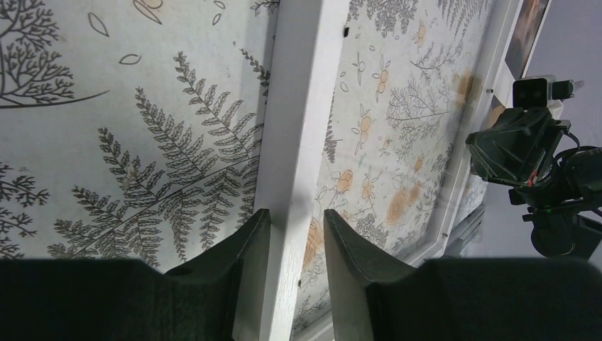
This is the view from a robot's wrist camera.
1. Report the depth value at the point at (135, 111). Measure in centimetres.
Roughly 10.5 cm from the viewpoint.
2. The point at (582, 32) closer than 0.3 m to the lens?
no
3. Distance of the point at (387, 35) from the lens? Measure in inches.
Roughly 8.2 in.
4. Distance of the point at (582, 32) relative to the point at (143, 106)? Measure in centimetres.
Just about 82.3 cm.
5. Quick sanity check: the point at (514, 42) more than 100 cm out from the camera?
no
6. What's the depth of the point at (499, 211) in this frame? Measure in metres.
Roughly 0.750 m from the viewpoint.
